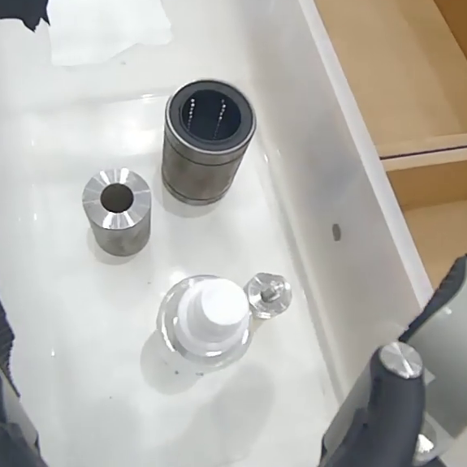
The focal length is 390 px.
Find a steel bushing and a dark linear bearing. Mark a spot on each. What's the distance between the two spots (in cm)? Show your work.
Steel bushing: at (115, 213), depth ≈ 23.1 cm
Dark linear bearing: at (207, 144), depth ≈ 21.1 cm
Offset in the image plane ≈ 6.5 cm
Depth offset = 23.1 - 21.1 = 2.0 cm
Straight-line distance = √(offset in the image plane² + depth offset²) = √(6.5² + 2.0²) = 6.8 cm
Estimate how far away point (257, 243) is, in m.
0.271
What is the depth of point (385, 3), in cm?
35.8
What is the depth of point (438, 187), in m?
0.261
